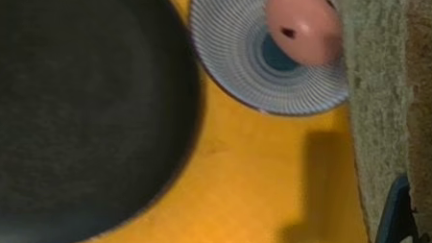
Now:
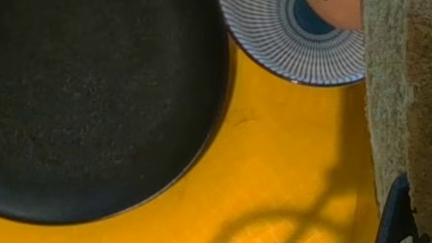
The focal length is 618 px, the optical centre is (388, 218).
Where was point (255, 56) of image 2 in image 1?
[226, 87]
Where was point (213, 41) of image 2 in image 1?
[185, 76]
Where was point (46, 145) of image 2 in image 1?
[20, 175]
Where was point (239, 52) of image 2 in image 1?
[210, 85]
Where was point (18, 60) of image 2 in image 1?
out of view
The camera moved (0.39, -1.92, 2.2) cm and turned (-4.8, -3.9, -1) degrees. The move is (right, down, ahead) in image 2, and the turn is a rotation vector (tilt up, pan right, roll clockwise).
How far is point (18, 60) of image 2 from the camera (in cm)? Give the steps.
Same point in image 1: out of view, so can't triangulate
Depth ≈ 36.6 cm
